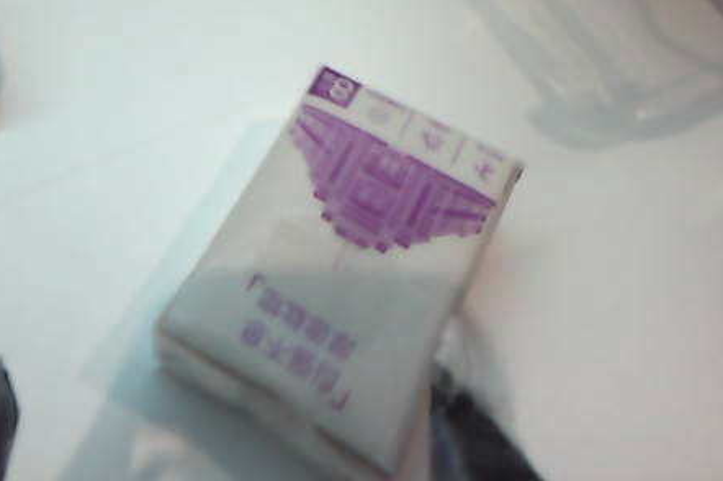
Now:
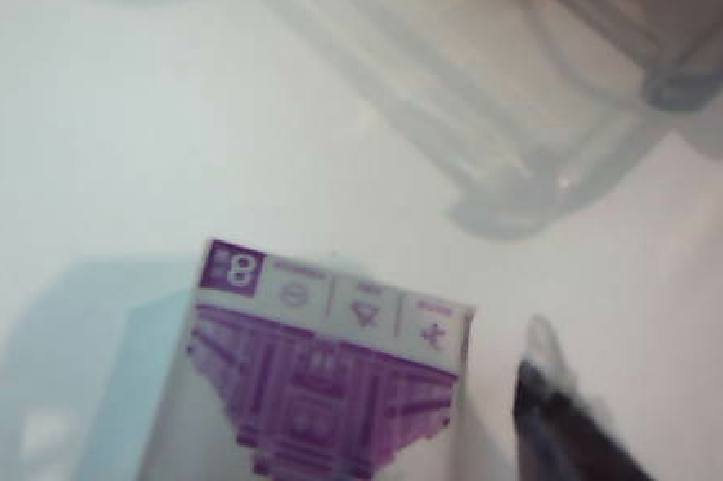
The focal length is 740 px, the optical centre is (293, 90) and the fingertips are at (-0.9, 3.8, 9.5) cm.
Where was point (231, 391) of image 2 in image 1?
[316, 163]
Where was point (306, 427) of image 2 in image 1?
[367, 201]
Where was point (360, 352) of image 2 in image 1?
[421, 165]
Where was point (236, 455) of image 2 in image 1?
[310, 203]
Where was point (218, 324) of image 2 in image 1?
[316, 119]
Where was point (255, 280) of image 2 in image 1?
[351, 98]
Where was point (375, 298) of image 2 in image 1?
[442, 134]
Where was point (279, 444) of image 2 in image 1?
[344, 205]
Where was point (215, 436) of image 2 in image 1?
[297, 188]
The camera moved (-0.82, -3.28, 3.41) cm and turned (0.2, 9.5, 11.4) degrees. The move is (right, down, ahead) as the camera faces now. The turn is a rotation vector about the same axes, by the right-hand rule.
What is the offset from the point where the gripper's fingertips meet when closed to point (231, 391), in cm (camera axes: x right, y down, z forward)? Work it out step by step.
Same point in image 1: (316, 163)
Lens distortion: small
Corrected for the turn = (316, 163) rotated by (-0.2, -9.5, -11.4) degrees = (208, 172)
Parallax in y = 172 - 391 = -219 px
Pixels from centre = 172 - 90 = 82 px
Depth = (focal length · move down - pixels from centre · move ahead) / parallax = (740 · (-3.28) - 82 · 3.41) / (-219) = (-2427.2 - 279.62) / (-219) = -2706.82 / (-219) = 12.4 cm
Right of the camera = (x - centre x) · depth / focal length = (231 - 293) · 12.4 / 740 = -1.0 cm
Down from the camera = (y - centre y) · depth / focal length = (391 - 90) · 12.4 / 740 = 5.0 cm
Offset = (right, down, depth) - fingertips = (-1.0, 5.0, 12.4) - (-0.9, 3.8, 9.5) = (-0.1, 1.2, 2.9) cm
Between the fingers? no
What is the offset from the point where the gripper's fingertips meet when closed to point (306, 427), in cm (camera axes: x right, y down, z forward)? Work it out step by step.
Same point in image 1: (367, 201)
Lens distortion: small
Corrected for the turn = (367, 201) rotated by (-0.2, -9.5, -11.4) degrees = (265, 198)
Parallax in y = 198 - 427 = -229 px
Pixels from centre = 198 - 90 = 108 px
Depth = (focal length · move down - pixels from centre · move ahead) / parallax = (740 · (-3.28) - 108 · 3.41) / (-229) = (-2427.2 - 368.28) / (-229) = -2795.48 / (-229) = 12.2 cm
Right of the camera = (x - centre x) · depth / focal length = (306 - 293) · 12.2 / 740 = 0.2 cm
Down from the camera = (y - centre y) · depth / focal length = (427 - 90) · 12.2 / 740 = 5.6 cm
Offset = (right, down, depth) - fingertips = (0.2, 5.6, 12.2) - (-0.9, 3.8, 9.5) = (1.1, 1.8, 2.7) cm
Between the fingers? no
